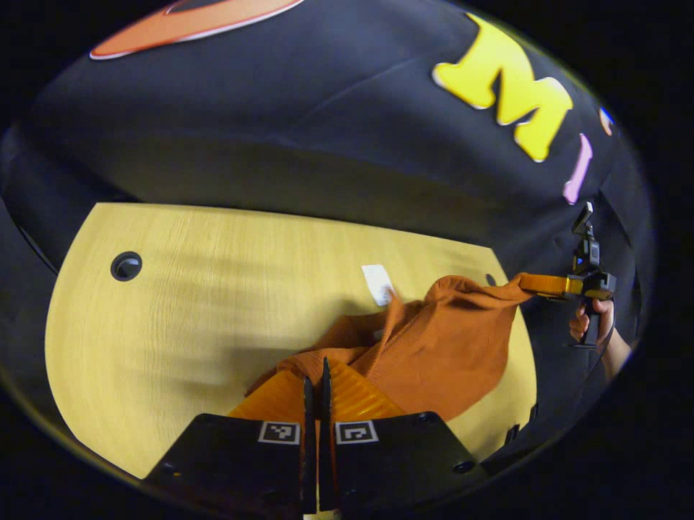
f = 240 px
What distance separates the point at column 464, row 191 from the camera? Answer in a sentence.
The distance from the camera to the point at column 464, row 191 is 39.6 centimetres.
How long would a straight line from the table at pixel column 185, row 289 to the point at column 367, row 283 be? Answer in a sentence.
The straight-line distance between the table at pixel column 185, row 289 and the point at column 367, row 283 is 30.3 centimetres.
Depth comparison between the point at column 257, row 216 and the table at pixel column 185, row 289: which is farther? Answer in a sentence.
Between the point at column 257, row 216 and the table at pixel column 185, row 289, the more distant from the lens is the point at column 257, row 216.
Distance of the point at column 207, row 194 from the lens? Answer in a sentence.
In this image, the depth of the point at column 207, row 194 is roughly 29.5 centimetres.
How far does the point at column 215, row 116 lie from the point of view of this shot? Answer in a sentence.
The estimated depth of the point at column 215, row 116 from the camera is 18.0 centimetres.
